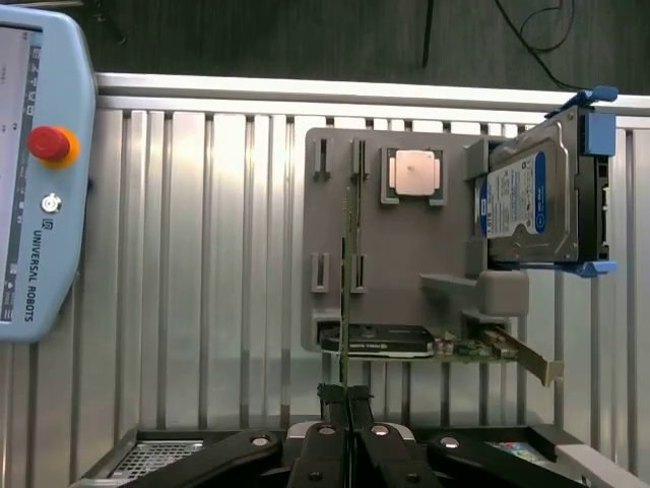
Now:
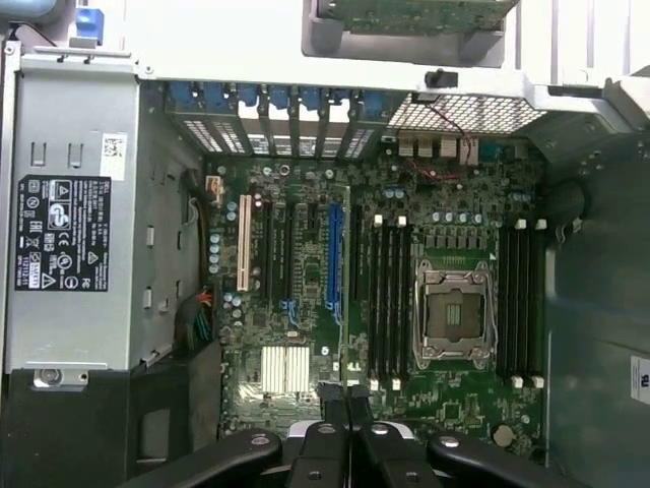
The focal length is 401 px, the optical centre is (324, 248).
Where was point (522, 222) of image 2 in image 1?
out of view
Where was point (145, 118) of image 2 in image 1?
out of view
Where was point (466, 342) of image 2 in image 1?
out of view
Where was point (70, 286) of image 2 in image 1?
out of view
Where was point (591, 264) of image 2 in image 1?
out of view
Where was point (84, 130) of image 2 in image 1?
out of view
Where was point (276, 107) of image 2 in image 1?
out of view
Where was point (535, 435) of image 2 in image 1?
out of view
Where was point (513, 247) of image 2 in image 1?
out of view
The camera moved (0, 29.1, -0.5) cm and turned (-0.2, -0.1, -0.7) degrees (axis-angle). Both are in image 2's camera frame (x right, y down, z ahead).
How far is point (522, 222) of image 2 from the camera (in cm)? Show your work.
Match in image 1: out of view, so can't triangulate
Depth: about 36.7 cm
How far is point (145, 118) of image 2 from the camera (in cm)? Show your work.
Match in image 1: out of view, so can't triangulate
Depth: about 23.5 cm
